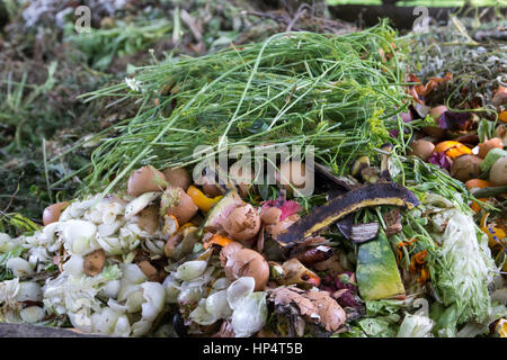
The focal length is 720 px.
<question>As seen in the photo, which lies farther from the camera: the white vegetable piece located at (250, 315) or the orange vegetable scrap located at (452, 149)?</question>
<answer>I'd go with the orange vegetable scrap.</answer>
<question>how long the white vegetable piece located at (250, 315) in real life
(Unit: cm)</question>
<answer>Maybe 6.4 cm.</answer>
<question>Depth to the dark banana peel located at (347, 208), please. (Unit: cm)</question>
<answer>97.6 cm from the camera.</answer>
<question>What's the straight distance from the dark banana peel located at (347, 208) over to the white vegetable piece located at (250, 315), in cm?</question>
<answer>That's roughly 20.6 cm.</answer>
